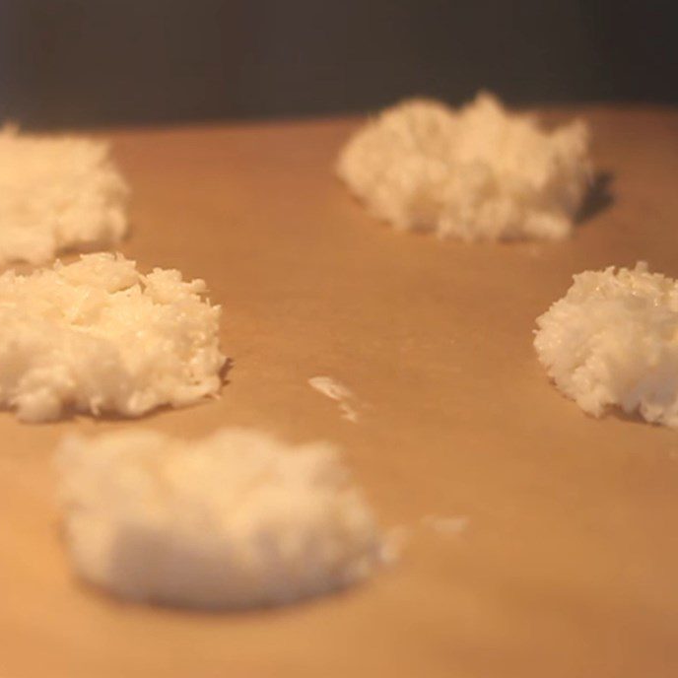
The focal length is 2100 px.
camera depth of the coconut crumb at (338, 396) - 358 mm
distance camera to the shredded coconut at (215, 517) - 303 mm
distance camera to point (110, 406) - 352 mm
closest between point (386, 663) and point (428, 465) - point (386, 663)
